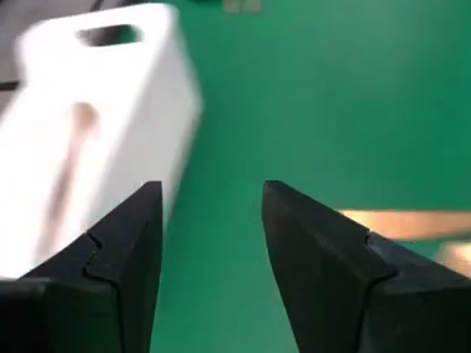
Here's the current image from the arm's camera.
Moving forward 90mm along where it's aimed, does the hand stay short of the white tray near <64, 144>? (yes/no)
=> Yes.
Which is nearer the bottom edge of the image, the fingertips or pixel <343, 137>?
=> The fingertips.
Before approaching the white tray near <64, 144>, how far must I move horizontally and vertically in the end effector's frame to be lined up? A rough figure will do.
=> Left by 104mm, down by 73mm.
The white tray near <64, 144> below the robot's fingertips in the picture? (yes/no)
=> No.
